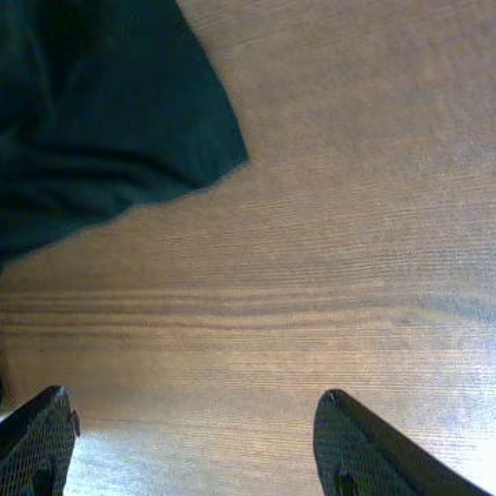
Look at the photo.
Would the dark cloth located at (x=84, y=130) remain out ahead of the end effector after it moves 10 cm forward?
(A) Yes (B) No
A
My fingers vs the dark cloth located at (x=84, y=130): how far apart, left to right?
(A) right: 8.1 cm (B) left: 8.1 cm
B
